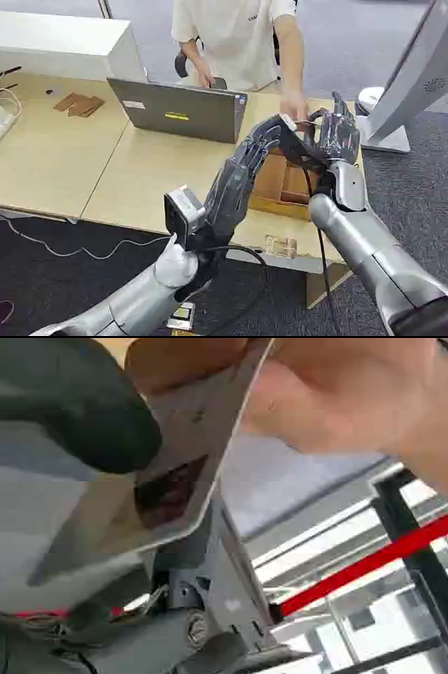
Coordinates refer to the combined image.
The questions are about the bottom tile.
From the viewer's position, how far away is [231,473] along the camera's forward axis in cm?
261.7

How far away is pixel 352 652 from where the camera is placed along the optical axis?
3.569 m

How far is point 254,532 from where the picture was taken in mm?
3533

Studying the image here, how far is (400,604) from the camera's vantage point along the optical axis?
3.482m

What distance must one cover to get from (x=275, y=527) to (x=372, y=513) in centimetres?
67.8

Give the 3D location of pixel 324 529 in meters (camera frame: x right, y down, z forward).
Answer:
(0.704, 0.176, 3.601)

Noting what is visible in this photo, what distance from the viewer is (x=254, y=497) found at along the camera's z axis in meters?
3.012

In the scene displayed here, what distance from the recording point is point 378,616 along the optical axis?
354.1cm

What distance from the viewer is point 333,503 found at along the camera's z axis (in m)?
3.391

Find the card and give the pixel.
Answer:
(157, 489)

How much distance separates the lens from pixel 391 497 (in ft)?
11.223

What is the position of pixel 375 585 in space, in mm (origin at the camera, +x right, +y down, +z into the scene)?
(1061, 564, 3586)
